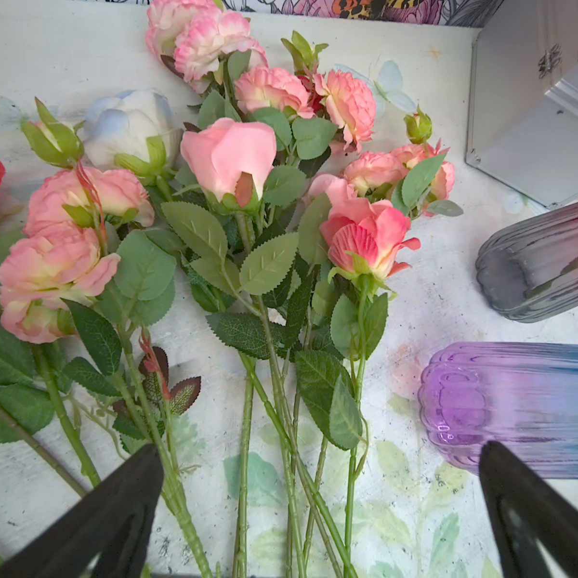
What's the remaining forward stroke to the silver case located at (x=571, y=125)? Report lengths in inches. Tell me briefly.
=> Around 12.8 inches forward.
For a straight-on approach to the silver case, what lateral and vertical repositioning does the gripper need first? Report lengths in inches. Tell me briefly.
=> Shift 10.6 inches right and 2.7 inches up.
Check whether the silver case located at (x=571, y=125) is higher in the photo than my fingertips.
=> Yes.
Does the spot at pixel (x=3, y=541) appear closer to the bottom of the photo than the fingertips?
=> Yes.
